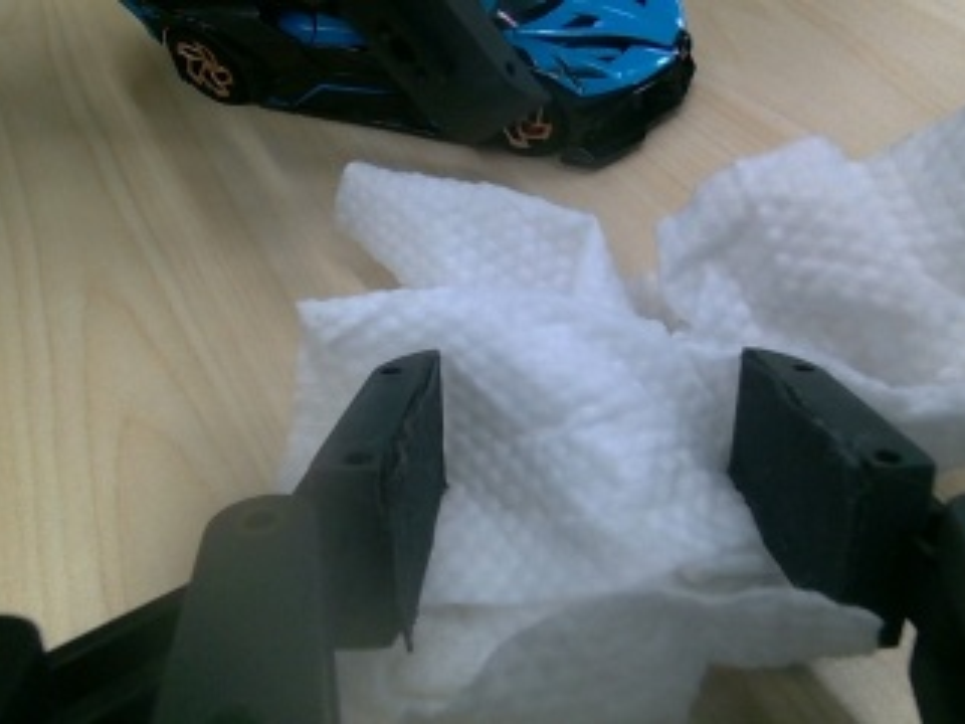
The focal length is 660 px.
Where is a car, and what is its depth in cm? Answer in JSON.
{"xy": [544, 76], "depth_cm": 14.5}
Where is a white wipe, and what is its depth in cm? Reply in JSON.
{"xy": [954, 263], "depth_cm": 9.5}
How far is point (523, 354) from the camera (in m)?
0.095
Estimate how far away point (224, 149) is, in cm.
17.4
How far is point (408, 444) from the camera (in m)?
0.076
